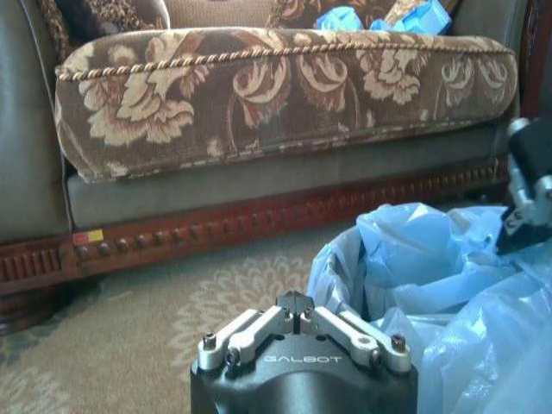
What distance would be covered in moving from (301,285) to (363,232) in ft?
1.446

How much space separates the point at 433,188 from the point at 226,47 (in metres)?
0.780

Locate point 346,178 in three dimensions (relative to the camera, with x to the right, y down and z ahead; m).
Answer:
(0.199, -0.069, 0.846)

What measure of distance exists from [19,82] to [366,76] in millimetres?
730

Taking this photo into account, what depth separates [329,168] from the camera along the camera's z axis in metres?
0.812

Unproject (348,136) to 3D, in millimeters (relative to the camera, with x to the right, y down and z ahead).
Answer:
(174, -138, 711)

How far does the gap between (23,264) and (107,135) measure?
285 mm

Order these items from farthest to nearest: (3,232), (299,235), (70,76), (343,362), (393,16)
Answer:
(393,16), (299,235), (3,232), (70,76), (343,362)

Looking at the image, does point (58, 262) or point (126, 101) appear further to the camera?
point (58, 262)

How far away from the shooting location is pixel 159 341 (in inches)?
23.05

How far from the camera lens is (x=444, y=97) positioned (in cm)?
80.6

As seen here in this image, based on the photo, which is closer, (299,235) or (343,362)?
(343,362)

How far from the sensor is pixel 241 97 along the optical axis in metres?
0.603

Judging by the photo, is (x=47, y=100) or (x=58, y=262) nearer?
(x=47, y=100)

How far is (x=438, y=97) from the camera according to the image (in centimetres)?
79.7

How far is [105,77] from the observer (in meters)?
0.516

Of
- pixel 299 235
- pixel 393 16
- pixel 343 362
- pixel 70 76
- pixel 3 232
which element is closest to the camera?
pixel 343 362

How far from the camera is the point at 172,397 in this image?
0.482 meters

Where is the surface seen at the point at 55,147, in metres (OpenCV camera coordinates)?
(-0.449, -0.093, 0.558)

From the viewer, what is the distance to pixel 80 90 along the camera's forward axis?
50.6 centimetres

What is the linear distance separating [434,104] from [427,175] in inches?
9.04

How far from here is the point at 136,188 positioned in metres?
0.636

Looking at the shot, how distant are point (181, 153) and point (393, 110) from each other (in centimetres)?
54.0
